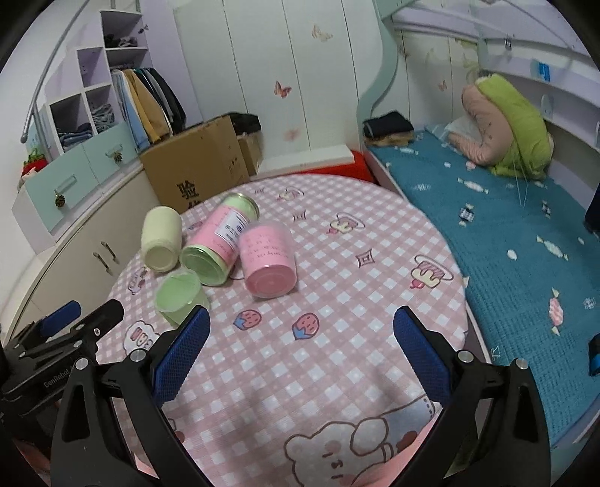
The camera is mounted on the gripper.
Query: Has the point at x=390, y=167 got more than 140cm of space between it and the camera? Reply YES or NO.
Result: NO
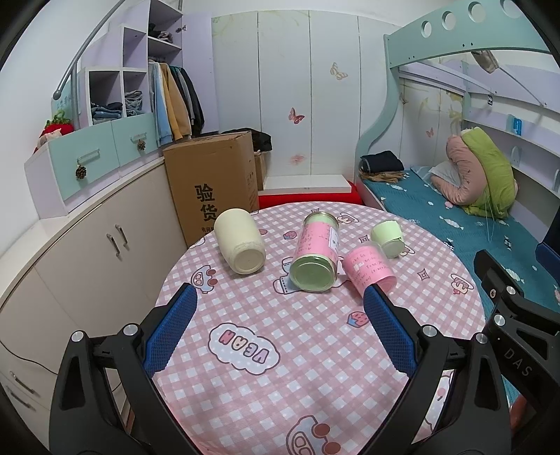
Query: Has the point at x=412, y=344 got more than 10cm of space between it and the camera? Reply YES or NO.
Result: NO
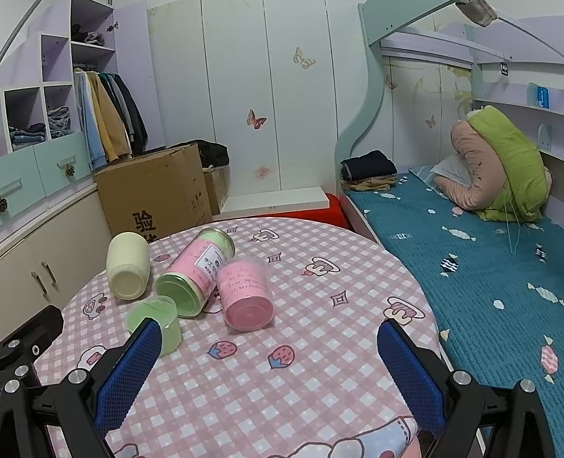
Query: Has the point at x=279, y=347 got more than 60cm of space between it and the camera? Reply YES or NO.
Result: NO
